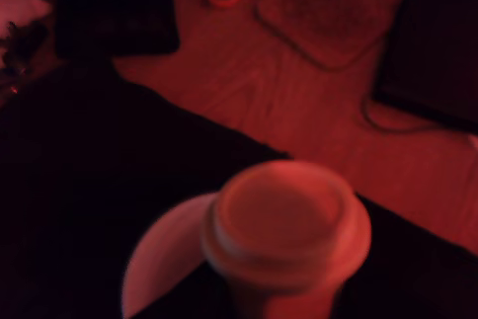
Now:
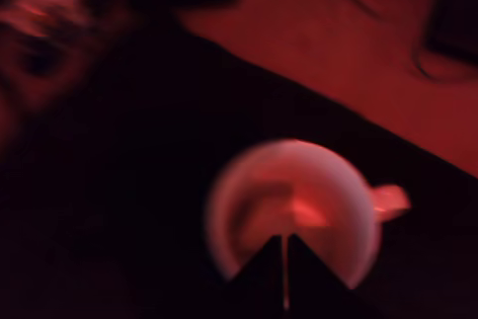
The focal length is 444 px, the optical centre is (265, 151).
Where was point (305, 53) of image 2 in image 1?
[250, 103]
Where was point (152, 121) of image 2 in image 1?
[73, 175]
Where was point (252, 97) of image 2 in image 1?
[191, 148]
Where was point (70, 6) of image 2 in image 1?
out of view
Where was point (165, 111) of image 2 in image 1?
[89, 163]
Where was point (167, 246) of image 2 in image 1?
out of view
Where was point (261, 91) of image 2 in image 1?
[201, 142]
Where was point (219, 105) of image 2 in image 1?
[153, 156]
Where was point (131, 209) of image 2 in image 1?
[40, 280]
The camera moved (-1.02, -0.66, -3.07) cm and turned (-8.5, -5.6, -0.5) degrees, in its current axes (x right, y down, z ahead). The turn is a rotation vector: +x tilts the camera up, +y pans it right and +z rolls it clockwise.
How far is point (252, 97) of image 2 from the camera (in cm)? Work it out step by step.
Match in image 1: (191, 148)
Lens distortion: small
Corrected for the turn = (191, 148) rotated by (8.5, 5.6, 0.5) degrees = (235, 81)
Parallax in x = 235 - 252 = -17 px
Pixels from centre = 235 - 265 = -30 px
Depth = (focal length · move right - pixels from centre · move ahead) / parallax = (444 · (-1.02) - (-30) · (-3.07)) / (-17) = (-452.88 - 92.1) / (-17) = -544.98 / (-17) = 32.1 cm
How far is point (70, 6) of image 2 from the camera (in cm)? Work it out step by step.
Match in image 1: out of view, so can't triangulate
Depth ≈ 34.4 cm
